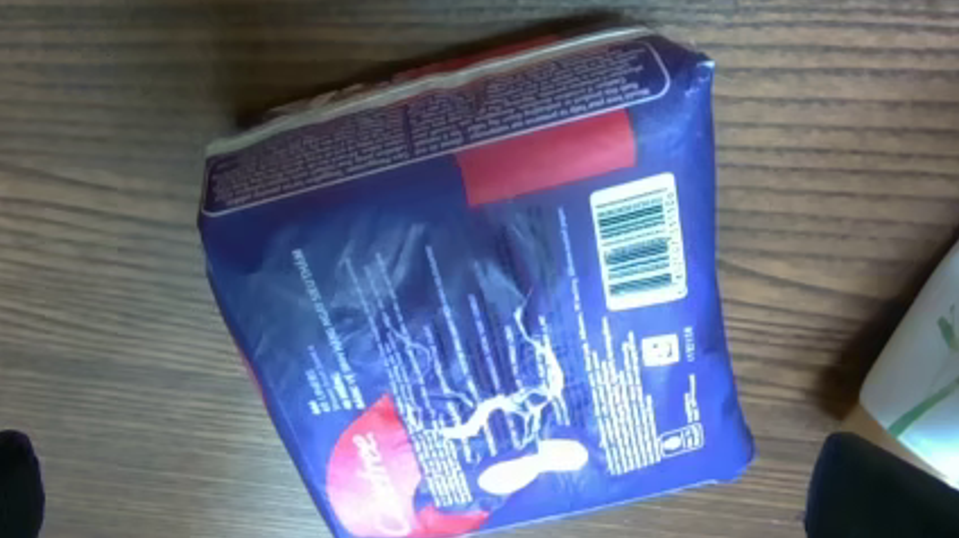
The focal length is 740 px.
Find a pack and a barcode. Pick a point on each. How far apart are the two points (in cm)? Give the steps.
Pack: pixel (460, 213), depth ≈ 16.0 cm
Barcode: pixel (636, 209), depth ≈ 16.1 cm
Gap in the image plane ≈ 3.9 cm
Depth gap = 16.1 - 16.0 = 0.1 cm
Distance = √(gap in the image plane² + depth gap²) = √(3.9² + 0.1²) = 3.9 cm
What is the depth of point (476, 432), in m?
0.191
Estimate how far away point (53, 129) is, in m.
0.212
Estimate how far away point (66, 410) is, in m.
0.262
